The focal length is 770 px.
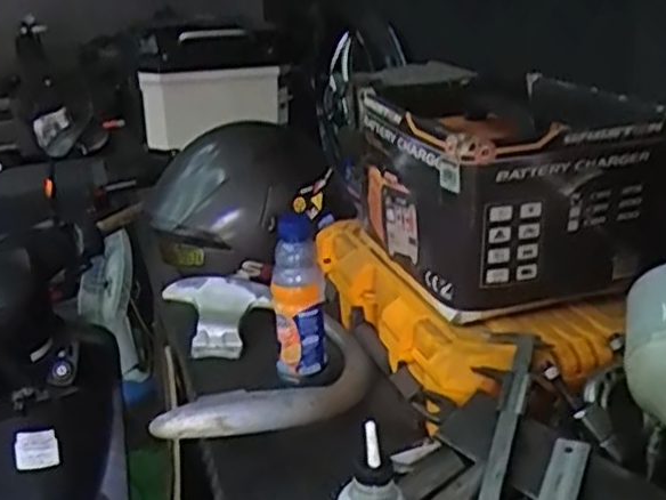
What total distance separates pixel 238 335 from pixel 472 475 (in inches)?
18.10

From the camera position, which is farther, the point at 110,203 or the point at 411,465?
the point at 110,203

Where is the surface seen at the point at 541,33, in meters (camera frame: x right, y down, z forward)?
(0.353, -0.367, 1.321)

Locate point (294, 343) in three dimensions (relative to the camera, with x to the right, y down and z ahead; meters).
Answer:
(-0.047, 0.114, 0.942)

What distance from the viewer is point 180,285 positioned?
109.5 cm

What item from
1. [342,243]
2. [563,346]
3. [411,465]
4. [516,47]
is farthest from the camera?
[516,47]

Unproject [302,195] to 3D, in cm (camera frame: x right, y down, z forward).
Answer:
(-4.4, -7.9, 111.8)

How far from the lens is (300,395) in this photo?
2.749ft

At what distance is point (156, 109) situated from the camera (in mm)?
1733

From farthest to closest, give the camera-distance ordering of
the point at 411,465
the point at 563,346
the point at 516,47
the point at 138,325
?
the point at 138,325 → the point at 516,47 → the point at 563,346 → the point at 411,465

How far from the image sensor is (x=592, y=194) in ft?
2.703

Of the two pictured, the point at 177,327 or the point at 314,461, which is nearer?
the point at 314,461

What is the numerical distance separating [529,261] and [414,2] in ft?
2.664

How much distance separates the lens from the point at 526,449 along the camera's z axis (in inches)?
26.57

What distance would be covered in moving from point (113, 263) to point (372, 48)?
125.8 centimetres

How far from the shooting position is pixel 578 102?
3.096 feet

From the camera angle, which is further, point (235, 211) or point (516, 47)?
point (516, 47)

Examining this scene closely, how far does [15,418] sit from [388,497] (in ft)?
3.557

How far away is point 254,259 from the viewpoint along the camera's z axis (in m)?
1.129

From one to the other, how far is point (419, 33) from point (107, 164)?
3.282 ft

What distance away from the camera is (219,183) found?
1.144 meters

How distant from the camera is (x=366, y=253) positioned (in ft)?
3.432

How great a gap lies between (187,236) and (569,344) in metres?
0.548
